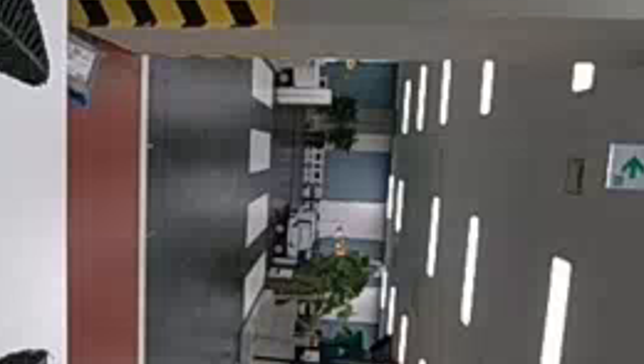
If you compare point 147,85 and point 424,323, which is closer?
point 147,85

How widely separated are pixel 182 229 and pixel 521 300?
2.939m

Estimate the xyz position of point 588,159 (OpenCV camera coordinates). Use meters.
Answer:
(1.727, -0.139, 3.735)

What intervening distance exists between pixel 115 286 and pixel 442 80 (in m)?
6.970

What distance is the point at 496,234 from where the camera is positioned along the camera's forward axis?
18.190 feet

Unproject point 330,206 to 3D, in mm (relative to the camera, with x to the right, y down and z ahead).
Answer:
(144, 508, 10903)

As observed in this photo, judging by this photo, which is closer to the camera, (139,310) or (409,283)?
(139,310)

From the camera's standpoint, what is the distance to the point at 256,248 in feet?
23.855

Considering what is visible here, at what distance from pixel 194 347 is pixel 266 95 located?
4382 millimetres

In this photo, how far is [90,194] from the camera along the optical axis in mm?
2356

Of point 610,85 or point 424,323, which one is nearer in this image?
point 610,85

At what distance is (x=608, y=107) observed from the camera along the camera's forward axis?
3.522 meters

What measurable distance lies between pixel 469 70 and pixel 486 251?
2.507m

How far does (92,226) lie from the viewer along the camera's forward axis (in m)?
2.409

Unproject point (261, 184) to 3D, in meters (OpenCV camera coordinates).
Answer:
(-0.872, 0.039, 7.553)

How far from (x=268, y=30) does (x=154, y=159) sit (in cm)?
145.5

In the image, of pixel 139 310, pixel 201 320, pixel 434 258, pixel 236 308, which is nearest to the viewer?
pixel 139 310

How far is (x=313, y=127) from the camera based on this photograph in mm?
11006

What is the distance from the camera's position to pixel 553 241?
415.6cm

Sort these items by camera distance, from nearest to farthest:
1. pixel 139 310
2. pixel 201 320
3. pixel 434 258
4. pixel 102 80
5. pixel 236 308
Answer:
pixel 102 80, pixel 139 310, pixel 201 320, pixel 236 308, pixel 434 258

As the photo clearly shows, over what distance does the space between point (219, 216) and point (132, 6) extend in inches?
127.24

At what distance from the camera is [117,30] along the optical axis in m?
2.100

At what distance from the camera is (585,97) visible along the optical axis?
3.836 metres
